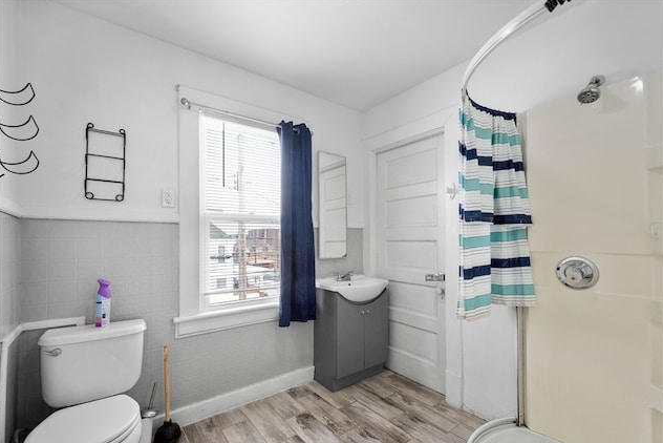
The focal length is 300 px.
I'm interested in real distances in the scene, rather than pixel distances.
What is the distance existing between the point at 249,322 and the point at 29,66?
1.91 metres

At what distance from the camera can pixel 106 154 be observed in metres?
1.74

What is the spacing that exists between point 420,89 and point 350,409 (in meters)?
2.47

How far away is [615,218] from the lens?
1169 millimetres

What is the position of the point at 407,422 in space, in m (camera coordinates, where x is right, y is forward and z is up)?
(0.49, 1.95, -1.29)

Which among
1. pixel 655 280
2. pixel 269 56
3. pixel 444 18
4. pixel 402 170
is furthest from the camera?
pixel 402 170

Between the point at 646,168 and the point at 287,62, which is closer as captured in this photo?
the point at 646,168

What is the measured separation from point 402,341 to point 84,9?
3.13m

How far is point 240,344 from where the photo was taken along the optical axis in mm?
2172

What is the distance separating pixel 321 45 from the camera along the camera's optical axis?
2.00 m

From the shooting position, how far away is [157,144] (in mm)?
1903

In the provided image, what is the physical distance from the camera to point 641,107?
1125mm

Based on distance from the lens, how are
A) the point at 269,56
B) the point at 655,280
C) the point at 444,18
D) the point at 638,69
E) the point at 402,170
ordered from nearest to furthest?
the point at 655,280 < the point at 638,69 < the point at 444,18 < the point at 269,56 < the point at 402,170

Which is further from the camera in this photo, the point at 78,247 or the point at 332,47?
the point at 332,47

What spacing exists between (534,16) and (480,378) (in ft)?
6.58

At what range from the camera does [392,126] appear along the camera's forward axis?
2713 millimetres

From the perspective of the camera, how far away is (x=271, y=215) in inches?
94.0

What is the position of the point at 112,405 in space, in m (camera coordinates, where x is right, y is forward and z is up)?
(-0.99, 1.37, -0.83)

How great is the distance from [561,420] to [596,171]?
1.05 meters

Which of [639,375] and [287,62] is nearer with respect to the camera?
[639,375]

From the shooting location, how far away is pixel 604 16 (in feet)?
5.08

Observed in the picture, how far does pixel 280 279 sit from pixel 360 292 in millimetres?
639

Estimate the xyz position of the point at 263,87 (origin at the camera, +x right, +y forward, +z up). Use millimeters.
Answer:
(-527, 2373, 1040)
